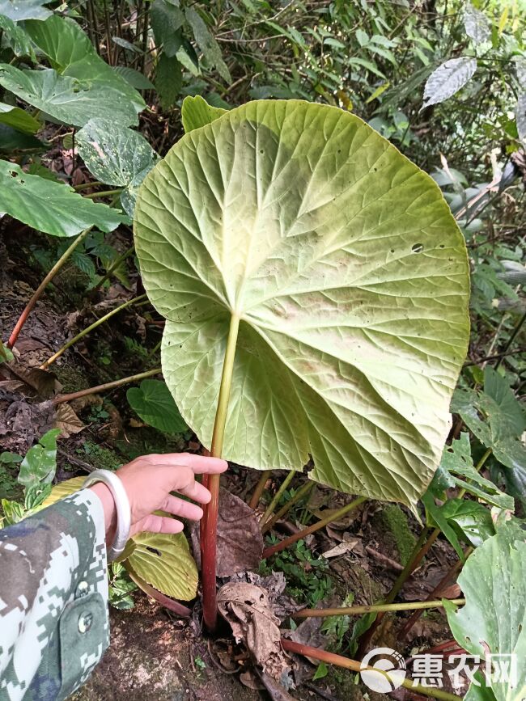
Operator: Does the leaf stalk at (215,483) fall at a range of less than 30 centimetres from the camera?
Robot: No
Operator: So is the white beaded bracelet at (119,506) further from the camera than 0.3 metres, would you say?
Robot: Yes
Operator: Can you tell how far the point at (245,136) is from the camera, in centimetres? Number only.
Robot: 60.3
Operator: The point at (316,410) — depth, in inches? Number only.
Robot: 27.5
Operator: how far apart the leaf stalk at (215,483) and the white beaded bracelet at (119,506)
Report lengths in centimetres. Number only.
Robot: 15.7
